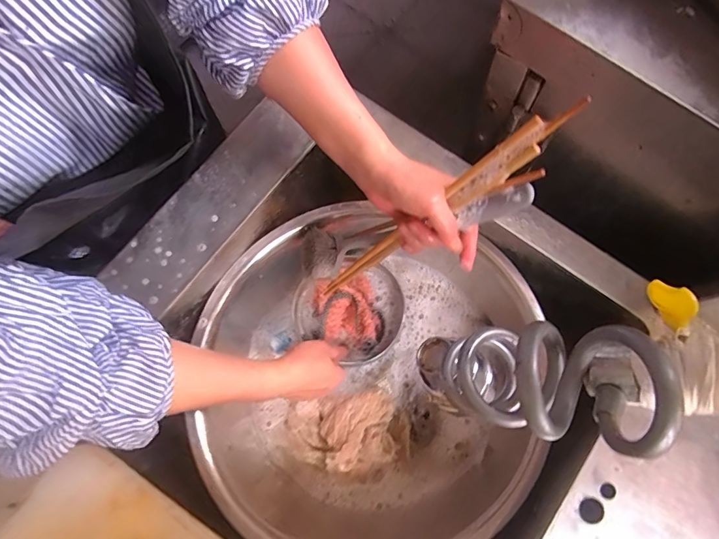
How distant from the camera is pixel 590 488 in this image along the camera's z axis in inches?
14.67

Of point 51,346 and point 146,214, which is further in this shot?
point 146,214

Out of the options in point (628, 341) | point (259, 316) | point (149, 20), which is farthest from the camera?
point (259, 316)

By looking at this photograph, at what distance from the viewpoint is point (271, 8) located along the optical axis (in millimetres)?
334

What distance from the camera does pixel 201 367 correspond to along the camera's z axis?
1.304 ft

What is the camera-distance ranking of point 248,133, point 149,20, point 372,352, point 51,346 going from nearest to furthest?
point 149,20, point 51,346, point 248,133, point 372,352

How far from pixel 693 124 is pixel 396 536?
570 millimetres

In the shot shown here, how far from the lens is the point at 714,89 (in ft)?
1.02

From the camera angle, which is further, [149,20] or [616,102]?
[616,102]

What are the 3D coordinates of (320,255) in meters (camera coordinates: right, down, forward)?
(-0.039, -0.015, 0.471)

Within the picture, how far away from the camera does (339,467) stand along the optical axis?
50.8cm

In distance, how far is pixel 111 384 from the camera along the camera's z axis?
1.062 ft

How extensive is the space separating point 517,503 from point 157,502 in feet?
1.11

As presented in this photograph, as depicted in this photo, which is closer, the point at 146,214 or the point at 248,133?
the point at 248,133

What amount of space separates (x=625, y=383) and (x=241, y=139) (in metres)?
0.43

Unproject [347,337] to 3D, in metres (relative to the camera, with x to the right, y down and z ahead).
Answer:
(-0.014, 0.087, 0.560)

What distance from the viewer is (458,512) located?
0.57 meters

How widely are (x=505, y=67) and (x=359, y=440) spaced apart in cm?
43.8

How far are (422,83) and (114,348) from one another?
132.7cm

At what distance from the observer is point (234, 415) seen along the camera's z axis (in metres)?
0.56

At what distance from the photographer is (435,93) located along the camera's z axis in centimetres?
140.5

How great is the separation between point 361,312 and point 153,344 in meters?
0.26

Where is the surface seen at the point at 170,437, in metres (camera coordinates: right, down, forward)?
(-0.257, 0.232, 0.627)
